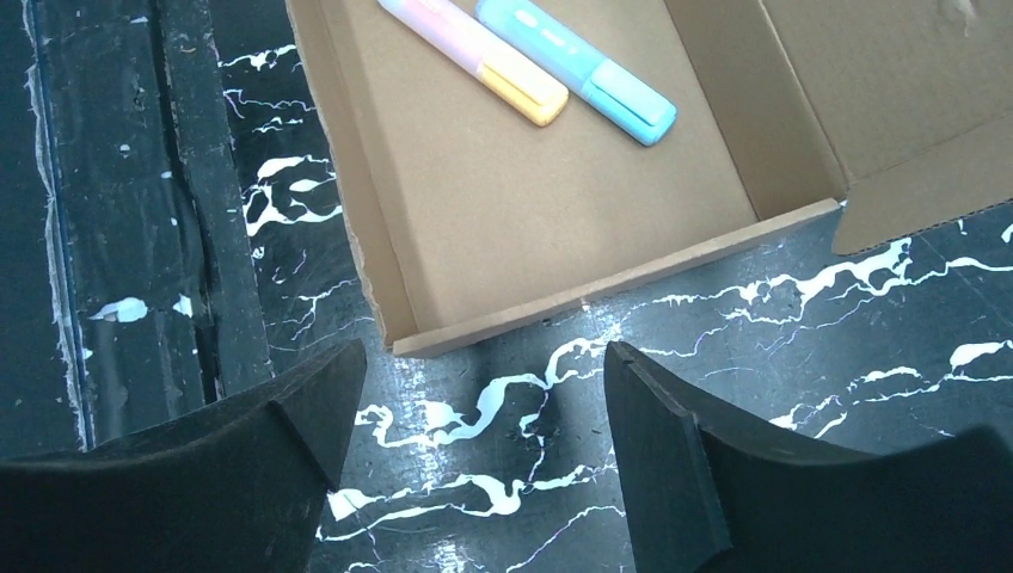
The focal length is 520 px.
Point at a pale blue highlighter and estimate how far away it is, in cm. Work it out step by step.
Location: (596, 78)
Edges: (561, 81), (589, 44)
Span in the image = √((589 − 561)² + (81 − 44)²) = 46 px
Real span ≈ 2.2 cm
Depth = focal length × real span ÷ span in the image = 520 × 2.2 ÷ 46 = 24.9 cm
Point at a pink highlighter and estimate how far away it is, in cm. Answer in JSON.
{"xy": [452, 30], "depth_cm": 26.5}
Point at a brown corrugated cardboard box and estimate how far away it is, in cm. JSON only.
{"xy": [842, 98], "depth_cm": 18.7}
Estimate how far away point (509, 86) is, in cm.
26.0
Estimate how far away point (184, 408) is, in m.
0.27
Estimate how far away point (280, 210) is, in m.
0.27
